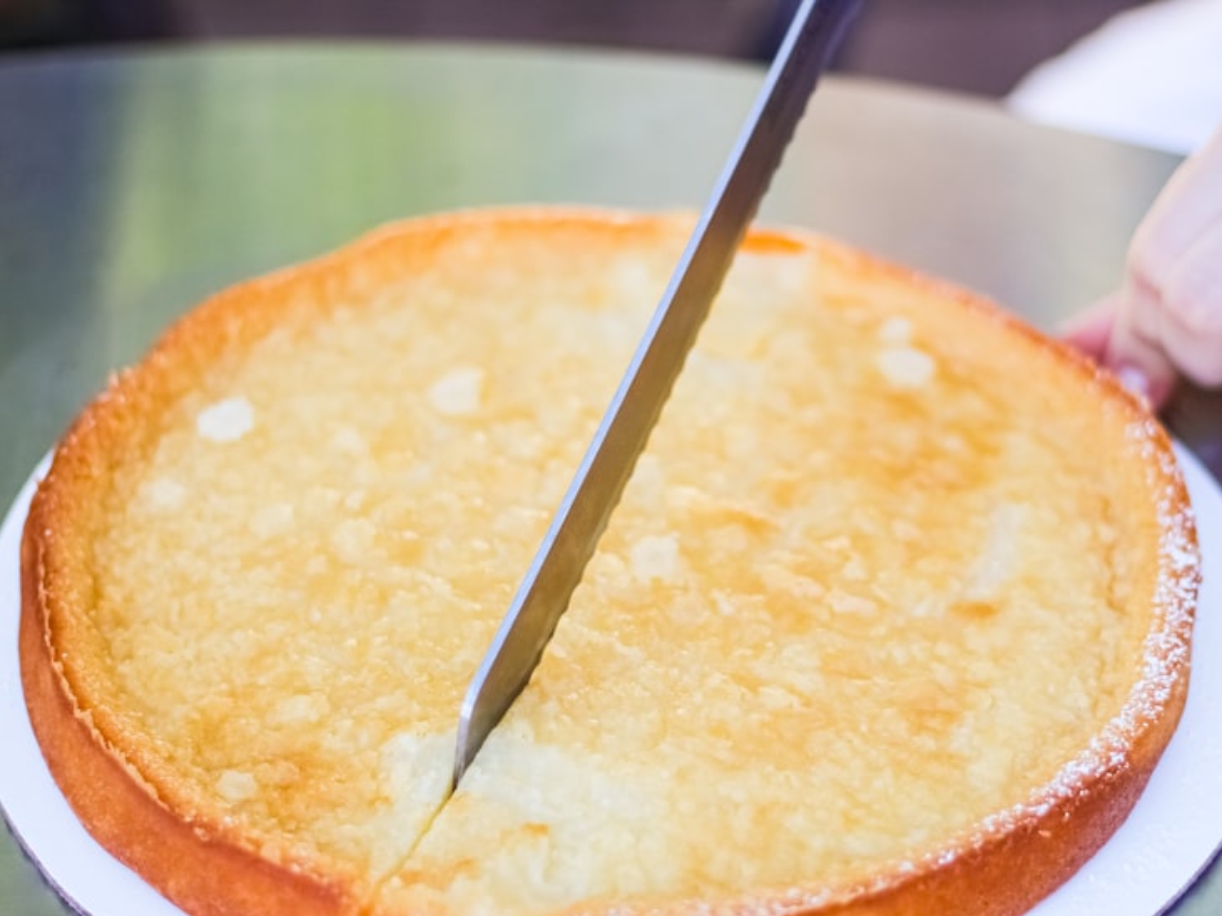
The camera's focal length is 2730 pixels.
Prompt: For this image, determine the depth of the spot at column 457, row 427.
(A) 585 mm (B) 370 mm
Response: (A)

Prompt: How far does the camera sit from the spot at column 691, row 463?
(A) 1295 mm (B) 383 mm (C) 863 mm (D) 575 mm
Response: (D)

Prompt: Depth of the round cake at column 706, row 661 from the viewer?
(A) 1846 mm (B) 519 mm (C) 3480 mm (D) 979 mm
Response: (B)

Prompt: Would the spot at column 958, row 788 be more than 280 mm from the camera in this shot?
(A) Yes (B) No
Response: (A)

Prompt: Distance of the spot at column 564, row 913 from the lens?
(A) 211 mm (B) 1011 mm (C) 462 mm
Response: (C)

